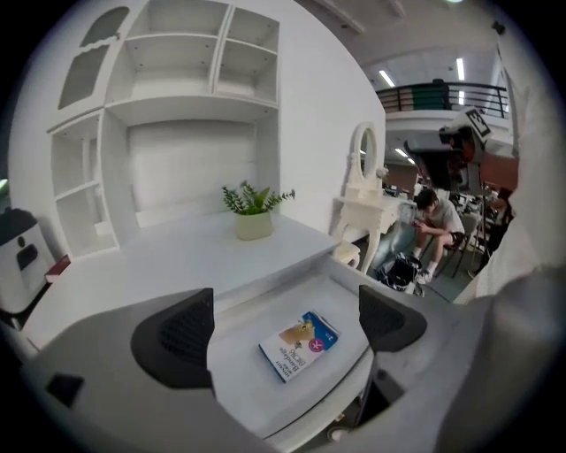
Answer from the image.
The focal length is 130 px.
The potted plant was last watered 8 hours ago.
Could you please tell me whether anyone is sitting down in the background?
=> Yes, one person is.
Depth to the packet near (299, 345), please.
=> 201 mm
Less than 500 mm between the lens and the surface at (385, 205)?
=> No
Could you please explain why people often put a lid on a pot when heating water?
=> A lid keeps the heat in, so the water boils sooner.
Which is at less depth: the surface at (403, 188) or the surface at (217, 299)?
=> The surface at (217, 299)
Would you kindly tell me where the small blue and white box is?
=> It is lying in the open white drawer below the desktop.
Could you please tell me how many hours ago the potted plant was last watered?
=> The potted plant was last watered 8 hours ago.
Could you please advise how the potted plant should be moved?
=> Hold the pot, keep it upright
